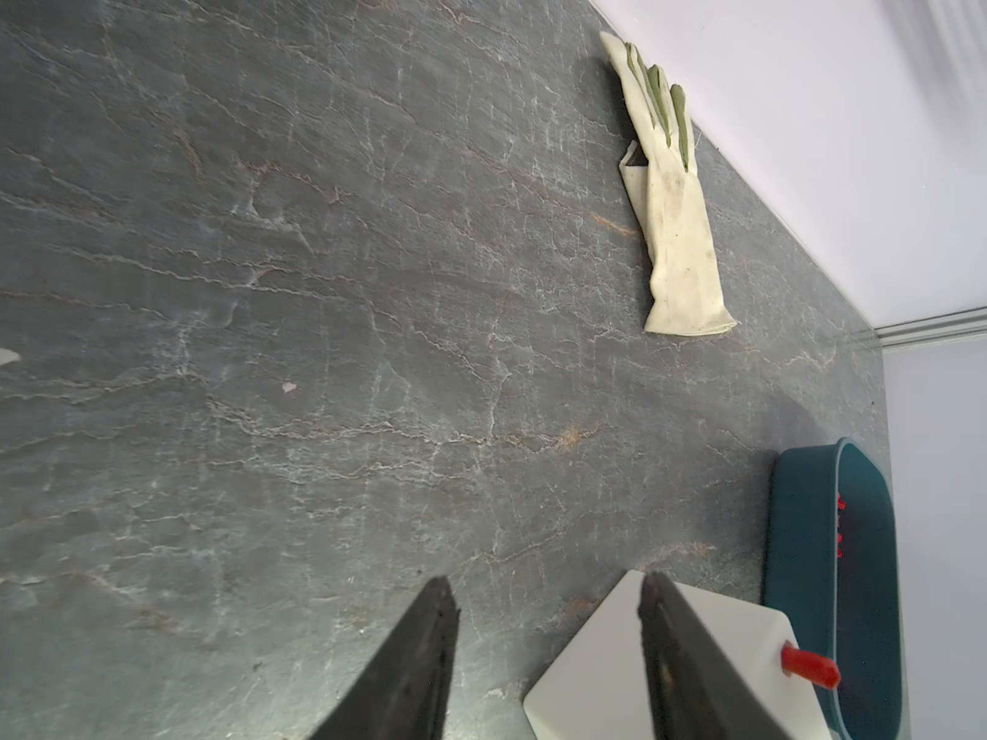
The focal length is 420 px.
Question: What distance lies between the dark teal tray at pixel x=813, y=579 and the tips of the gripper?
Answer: about 0.377m

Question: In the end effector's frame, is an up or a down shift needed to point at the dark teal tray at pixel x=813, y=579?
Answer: down

